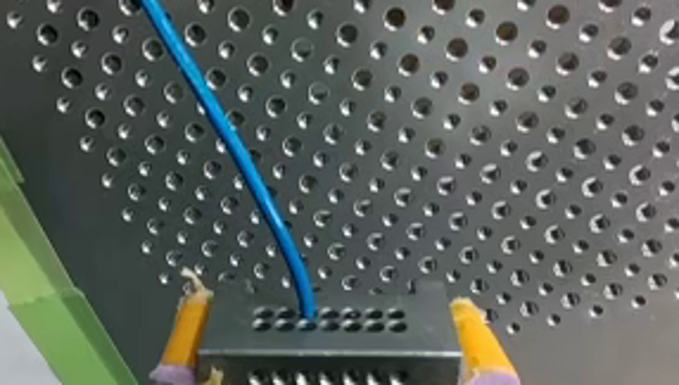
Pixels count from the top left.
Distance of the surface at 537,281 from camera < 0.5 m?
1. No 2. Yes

2. Yes

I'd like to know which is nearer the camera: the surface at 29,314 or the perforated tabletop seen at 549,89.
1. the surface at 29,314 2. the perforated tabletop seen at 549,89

2. the perforated tabletop seen at 549,89

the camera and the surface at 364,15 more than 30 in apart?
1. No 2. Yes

1. No

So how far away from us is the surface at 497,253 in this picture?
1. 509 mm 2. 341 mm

2. 341 mm

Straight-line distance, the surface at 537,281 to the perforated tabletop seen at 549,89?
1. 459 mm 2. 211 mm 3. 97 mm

3. 97 mm

